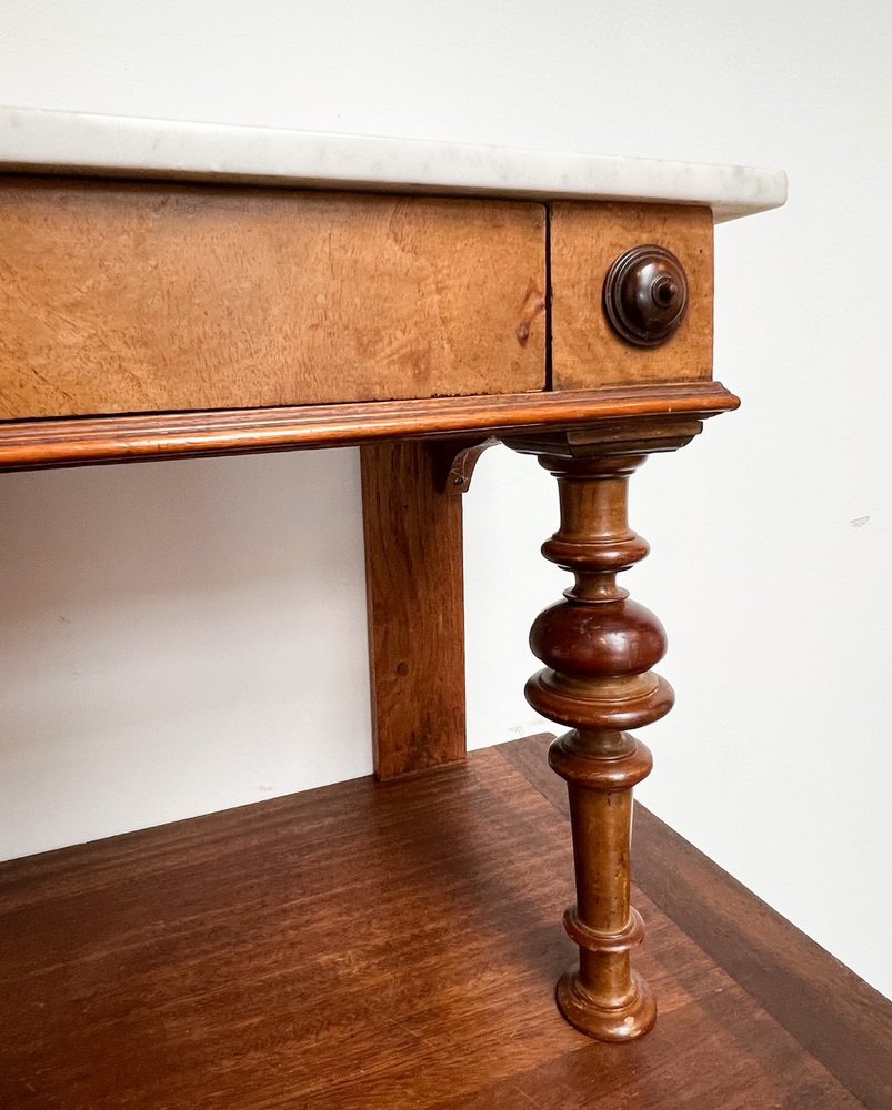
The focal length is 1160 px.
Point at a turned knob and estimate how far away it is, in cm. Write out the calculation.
Location: (645, 295)
Endpoints: (642, 345), (650, 244)
Span in pixels = sqrt((650 - 642)^2 + (345 - 244)^2) = 101 px
Physical span: about 6.0 cm
Depth = focal length * physical span / span in pixels = 1160 * 6.0 / 101 = 68.9 cm
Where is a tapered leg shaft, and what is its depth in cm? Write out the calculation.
Location: (598, 739)
Endpoints: (593, 460), (607, 1037)
Span in pixels = sqrt((607 - 593)^2 + (1037 - 460)^2) = 577 px
Physical span: about 37.5 cm
Depth = focal length * physical span / span in pixels = 1160 * 37.5 / 577 = 75.4 cm
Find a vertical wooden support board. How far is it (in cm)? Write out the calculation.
Location: (414, 612)
Endpoints: (408, 442), (418, 772)
Span in pixels = sqrt((418 - 408)^2 + (772 - 442)^2) = 330 px
Physical span: about 32.9 cm
Depth = focal length * physical span / span in pixels = 1160 * 32.9 / 330 = 115.6 cm
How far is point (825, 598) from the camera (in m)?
1.442
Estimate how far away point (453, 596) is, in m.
1.169
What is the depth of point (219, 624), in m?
1.105
